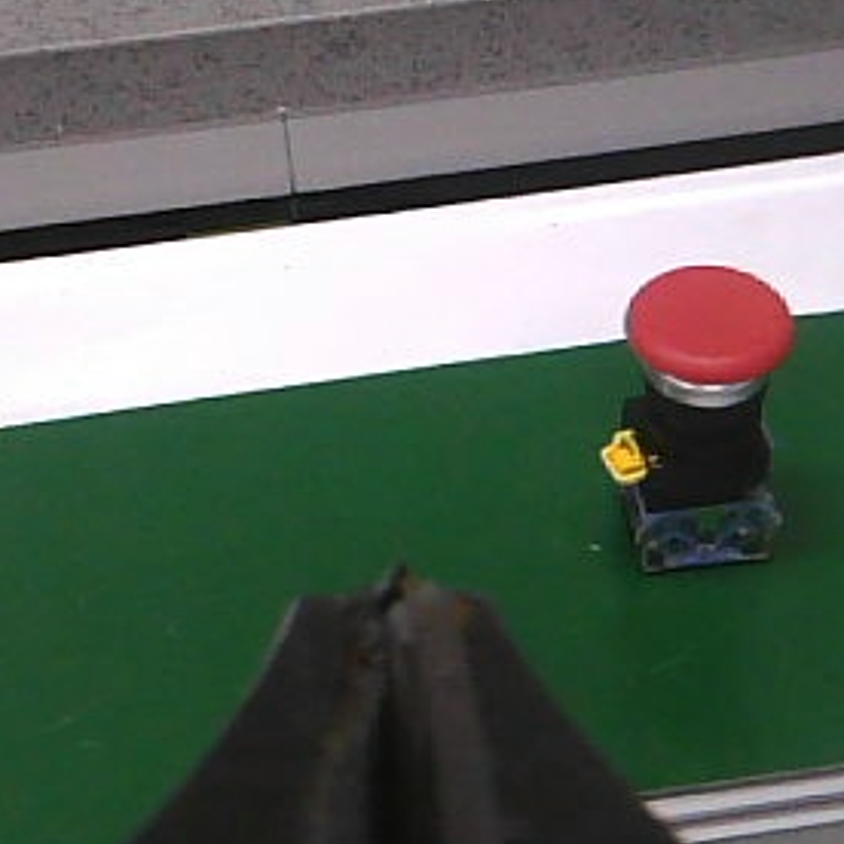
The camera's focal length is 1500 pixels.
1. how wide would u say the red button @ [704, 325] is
Edge to edge, the red button @ [704, 325] spans 1.5 in.
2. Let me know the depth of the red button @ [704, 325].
The red button @ [704, 325] sits 14.0 in from the camera.
